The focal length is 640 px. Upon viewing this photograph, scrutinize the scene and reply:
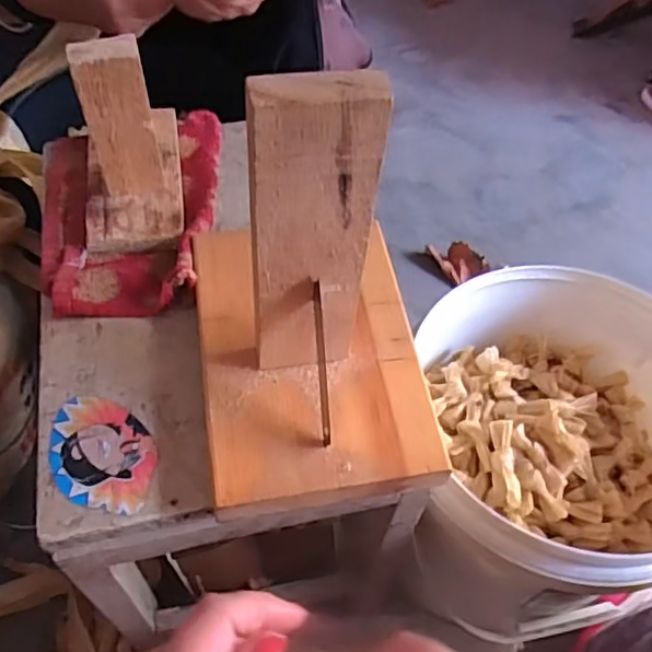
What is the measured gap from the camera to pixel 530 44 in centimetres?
146.6

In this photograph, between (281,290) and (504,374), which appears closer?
(281,290)

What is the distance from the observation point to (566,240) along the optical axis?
113.6 cm

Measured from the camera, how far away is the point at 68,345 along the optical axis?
43.6 cm

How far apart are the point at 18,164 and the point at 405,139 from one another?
32.46 inches

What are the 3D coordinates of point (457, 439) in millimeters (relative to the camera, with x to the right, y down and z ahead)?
(121, 104, 588)

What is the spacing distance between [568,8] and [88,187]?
4.710 ft

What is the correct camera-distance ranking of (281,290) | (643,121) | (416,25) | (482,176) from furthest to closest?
(416,25), (643,121), (482,176), (281,290)

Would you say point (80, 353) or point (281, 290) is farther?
point (80, 353)

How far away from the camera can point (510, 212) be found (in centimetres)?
117.7

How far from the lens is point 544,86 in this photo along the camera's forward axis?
4.532 ft

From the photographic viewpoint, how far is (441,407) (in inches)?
24.12

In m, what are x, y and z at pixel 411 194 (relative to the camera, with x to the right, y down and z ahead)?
(0.157, -0.240, 1.200)

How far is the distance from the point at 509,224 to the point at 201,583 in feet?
2.77

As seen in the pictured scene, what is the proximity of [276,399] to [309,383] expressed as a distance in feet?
0.08

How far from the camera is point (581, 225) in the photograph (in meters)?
1.14

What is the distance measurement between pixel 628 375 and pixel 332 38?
47.8cm

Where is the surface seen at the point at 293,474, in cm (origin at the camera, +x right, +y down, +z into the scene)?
(-1.9, 8.6, 36.8)

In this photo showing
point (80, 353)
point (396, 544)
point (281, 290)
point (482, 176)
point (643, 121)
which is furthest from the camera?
point (643, 121)

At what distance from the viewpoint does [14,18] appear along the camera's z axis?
1.951ft

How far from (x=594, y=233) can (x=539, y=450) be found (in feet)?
2.24

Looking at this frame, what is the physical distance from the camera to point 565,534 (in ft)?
1.84
